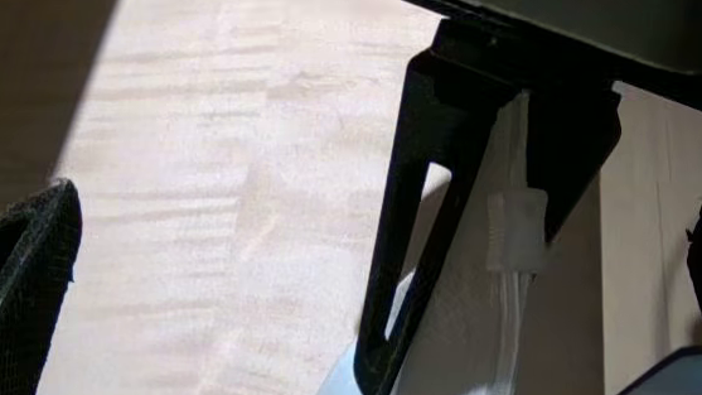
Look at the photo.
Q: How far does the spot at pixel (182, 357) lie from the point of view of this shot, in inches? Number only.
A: 10.8
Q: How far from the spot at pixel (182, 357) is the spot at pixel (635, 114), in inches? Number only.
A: 41.4
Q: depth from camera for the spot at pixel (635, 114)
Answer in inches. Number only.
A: 47.3
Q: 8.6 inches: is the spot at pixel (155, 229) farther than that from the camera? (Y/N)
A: Y
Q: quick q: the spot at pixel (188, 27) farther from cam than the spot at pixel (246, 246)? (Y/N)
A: Y
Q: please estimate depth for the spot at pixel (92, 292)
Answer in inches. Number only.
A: 11.5
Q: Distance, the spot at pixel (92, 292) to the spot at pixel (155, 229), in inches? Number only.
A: 1.3
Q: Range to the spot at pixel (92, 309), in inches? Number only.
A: 11.3
